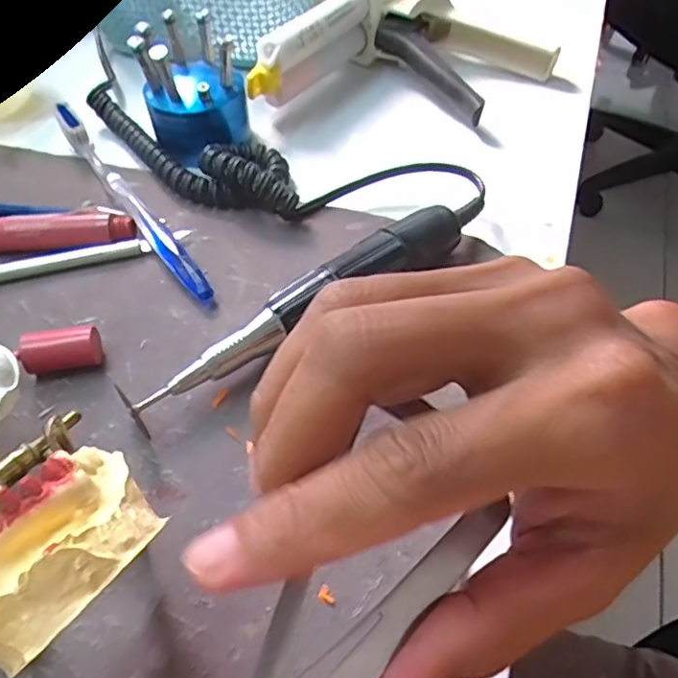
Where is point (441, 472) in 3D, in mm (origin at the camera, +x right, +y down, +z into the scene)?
(18, 24, 109)

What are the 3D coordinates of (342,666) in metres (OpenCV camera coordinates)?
(0.001, 0.065, 0.121)

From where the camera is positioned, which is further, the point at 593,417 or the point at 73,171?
the point at 73,171

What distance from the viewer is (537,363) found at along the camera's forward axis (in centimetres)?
12.3

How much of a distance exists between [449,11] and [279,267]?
24.9 cm

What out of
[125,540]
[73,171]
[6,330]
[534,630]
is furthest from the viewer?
[73,171]

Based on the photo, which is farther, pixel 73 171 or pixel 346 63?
pixel 346 63

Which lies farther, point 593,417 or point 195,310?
point 195,310

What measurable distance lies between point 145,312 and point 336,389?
0.201 meters

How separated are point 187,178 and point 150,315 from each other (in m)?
0.094

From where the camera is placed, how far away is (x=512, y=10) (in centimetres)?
62.1

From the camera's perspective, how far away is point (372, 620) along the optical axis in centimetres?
12.7

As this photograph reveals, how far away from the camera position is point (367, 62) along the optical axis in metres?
0.447

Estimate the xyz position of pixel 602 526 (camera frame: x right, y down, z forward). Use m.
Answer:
(0.059, 0.042, 0.136)

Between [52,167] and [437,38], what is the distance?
0.933 ft

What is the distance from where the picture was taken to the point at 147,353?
27.8 centimetres

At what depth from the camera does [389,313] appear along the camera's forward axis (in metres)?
0.120

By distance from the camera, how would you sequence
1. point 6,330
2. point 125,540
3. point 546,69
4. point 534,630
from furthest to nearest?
1. point 546,69
2. point 6,330
3. point 125,540
4. point 534,630

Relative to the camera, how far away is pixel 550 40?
0.557m

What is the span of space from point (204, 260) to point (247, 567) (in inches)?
8.95

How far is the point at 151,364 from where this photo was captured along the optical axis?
27.3cm

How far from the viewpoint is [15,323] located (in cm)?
29.2

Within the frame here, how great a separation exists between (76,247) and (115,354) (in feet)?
0.238
